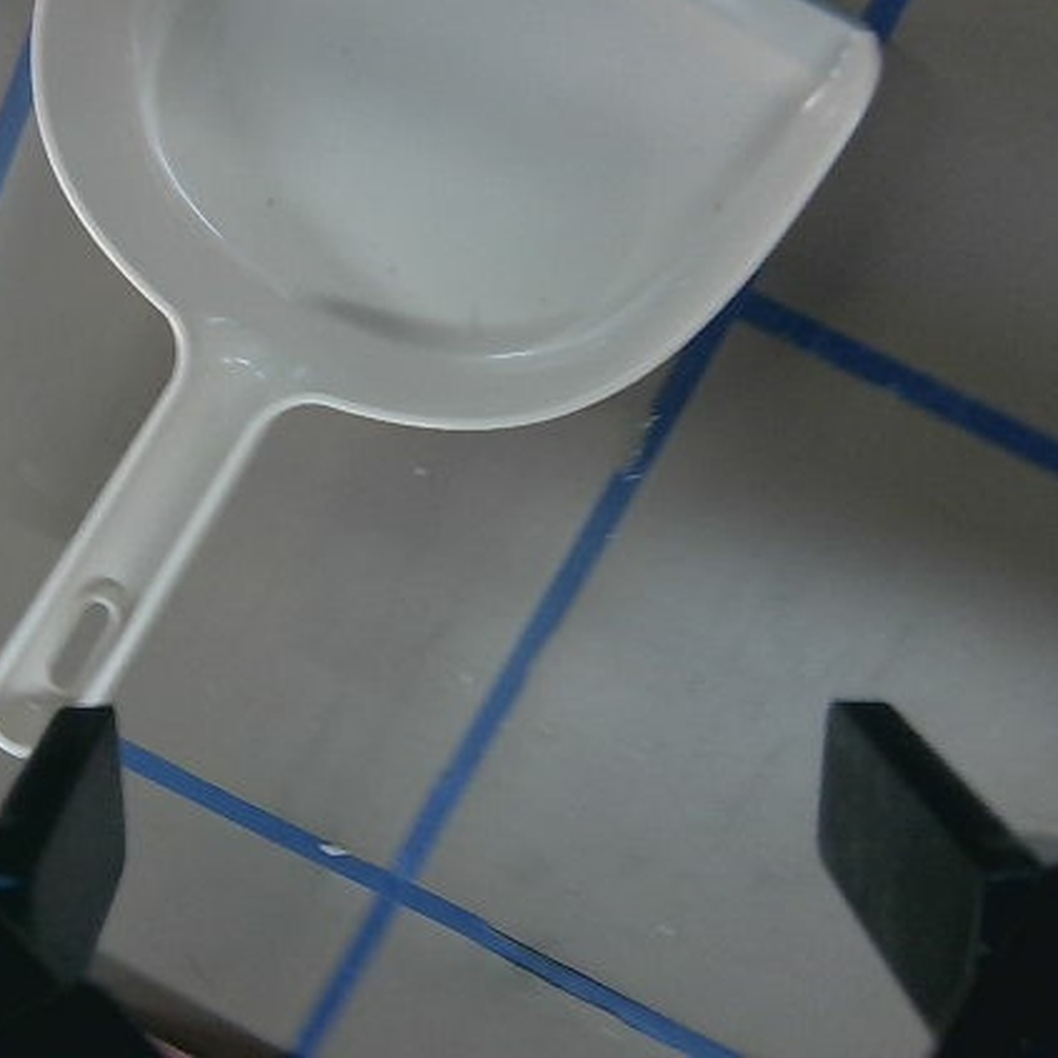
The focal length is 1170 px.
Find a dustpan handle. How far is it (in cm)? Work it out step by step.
Pixel: (133, 539)
Endpoints: (10, 748), (252, 348)
Size in pixels = √((252 − 10)² + (748 − 348)²) = 468 px
Physical size ≈ 14.2 cm
Distance from the camera = focal length × physical size ÷ size in pixels = 1170 × 14.2 ÷ 468 = 35.5 cm
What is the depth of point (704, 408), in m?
0.38
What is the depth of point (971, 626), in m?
0.38
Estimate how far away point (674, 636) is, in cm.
39.5
